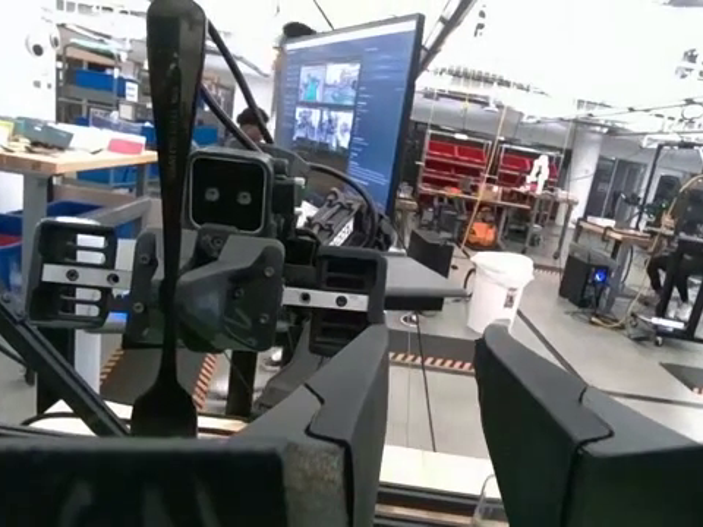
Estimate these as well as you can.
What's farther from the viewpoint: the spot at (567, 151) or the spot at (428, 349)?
The spot at (567, 151).
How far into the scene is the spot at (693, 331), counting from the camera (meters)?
3.78 m.
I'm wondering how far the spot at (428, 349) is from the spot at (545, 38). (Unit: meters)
3.63 m.
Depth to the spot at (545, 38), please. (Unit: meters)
4.74 m.
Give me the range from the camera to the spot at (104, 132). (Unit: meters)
2.58 m.
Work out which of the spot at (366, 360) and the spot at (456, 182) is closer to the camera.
The spot at (366, 360).
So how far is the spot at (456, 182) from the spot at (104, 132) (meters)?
3.69 m.
